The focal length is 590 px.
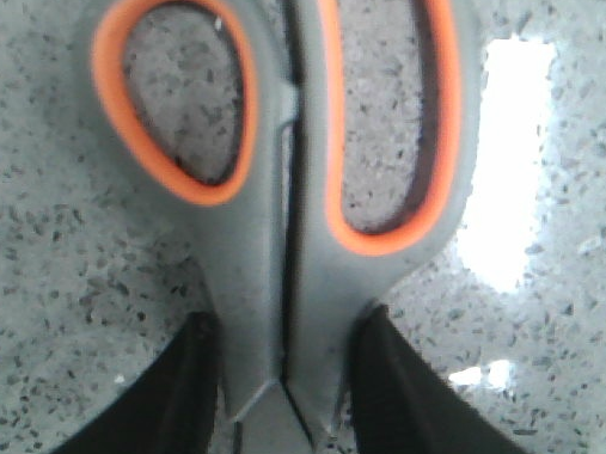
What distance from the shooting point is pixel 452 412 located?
0.271 ft

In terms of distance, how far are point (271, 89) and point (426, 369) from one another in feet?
0.19

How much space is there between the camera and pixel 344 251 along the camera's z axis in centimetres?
11.5

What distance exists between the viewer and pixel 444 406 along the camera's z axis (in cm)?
8.4

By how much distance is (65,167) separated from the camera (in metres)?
0.12

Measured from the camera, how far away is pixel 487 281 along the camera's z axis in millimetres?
126

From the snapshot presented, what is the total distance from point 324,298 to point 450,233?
29 millimetres

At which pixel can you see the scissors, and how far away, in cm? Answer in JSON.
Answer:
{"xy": [289, 226], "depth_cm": 11.8}

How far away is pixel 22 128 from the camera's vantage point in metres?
0.12

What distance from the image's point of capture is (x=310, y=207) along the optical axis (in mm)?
114

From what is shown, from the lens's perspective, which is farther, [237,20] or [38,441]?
[38,441]

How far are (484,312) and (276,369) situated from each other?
45mm

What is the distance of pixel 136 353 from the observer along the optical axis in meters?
0.13

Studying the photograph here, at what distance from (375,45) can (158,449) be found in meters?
0.08

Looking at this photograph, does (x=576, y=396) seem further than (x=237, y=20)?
Yes

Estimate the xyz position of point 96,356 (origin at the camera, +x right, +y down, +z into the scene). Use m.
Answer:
(-0.045, 0.028, 0.130)

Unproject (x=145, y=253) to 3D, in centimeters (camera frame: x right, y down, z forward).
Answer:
(-3.4, 0.6, 12.6)
